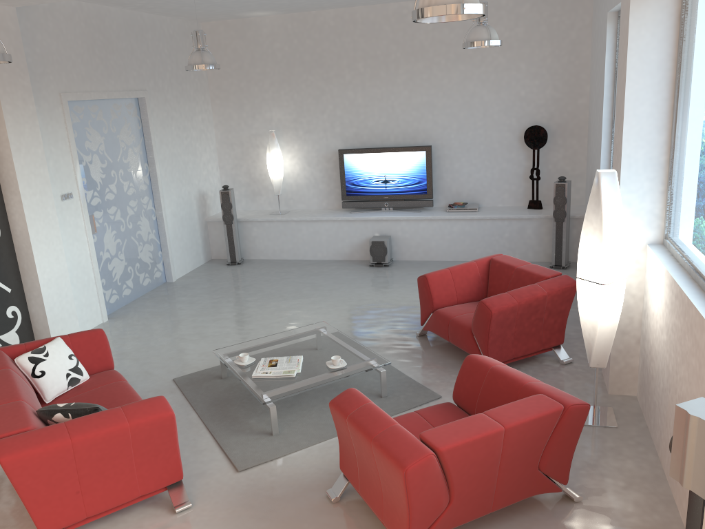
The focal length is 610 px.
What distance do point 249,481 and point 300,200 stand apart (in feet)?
20.0

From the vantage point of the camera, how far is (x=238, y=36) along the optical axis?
9.05 meters

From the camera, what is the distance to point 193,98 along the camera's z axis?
8933 millimetres

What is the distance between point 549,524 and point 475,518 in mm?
484

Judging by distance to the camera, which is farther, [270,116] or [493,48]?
[270,116]

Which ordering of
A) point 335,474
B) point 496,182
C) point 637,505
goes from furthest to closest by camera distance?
point 496,182
point 335,474
point 637,505

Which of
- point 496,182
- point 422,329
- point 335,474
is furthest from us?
point 496,182

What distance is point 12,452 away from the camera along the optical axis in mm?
3154

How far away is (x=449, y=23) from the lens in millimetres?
8258

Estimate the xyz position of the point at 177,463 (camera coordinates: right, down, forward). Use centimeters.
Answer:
(-107, 122, 374)

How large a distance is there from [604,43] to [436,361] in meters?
4.03

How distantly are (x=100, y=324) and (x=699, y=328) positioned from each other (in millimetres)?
6058

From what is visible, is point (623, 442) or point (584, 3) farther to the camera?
point (584, 3)

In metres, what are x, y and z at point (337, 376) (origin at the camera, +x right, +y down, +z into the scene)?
(-0.12, 0.86, 4.67)

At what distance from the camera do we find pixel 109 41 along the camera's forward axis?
23.3 feet

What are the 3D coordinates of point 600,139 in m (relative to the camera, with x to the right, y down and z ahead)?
(2.80, -1.41, 6.89)

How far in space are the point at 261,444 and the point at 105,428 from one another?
4.06 ft

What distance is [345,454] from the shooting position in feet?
12.0

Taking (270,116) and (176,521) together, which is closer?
(176,521)

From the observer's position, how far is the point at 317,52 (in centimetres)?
882

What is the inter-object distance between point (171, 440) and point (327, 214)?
5.67 meters

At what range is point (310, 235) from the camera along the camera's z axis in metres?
9.01

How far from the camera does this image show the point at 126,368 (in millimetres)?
5773
